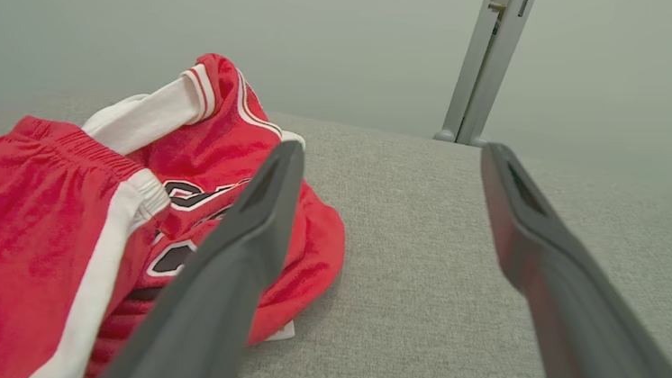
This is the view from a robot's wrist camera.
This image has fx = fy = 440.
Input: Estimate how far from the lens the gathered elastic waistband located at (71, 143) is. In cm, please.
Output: 22.5 centimetres
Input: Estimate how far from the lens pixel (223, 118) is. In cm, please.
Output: 32.6 centimetres
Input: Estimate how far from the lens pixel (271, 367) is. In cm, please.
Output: 23.8 centimetres
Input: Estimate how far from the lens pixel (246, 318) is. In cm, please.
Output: 7.8 centimetres
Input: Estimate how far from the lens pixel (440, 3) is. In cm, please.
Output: 65.6 centimetres
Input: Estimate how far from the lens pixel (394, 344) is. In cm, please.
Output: 25.7 centimetres
